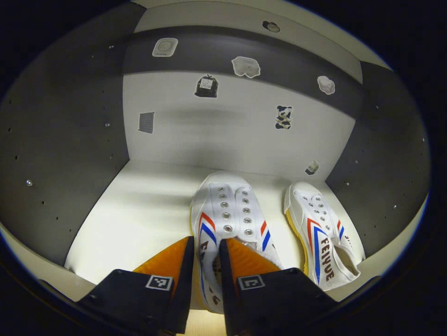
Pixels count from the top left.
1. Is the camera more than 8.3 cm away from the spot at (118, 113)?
yes
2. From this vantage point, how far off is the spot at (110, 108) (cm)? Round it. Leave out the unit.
18
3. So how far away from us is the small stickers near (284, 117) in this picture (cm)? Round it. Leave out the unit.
24
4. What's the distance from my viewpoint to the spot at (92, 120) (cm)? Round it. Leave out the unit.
14
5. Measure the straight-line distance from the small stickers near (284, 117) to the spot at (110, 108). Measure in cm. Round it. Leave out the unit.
30
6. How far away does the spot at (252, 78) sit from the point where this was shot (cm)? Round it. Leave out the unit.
19
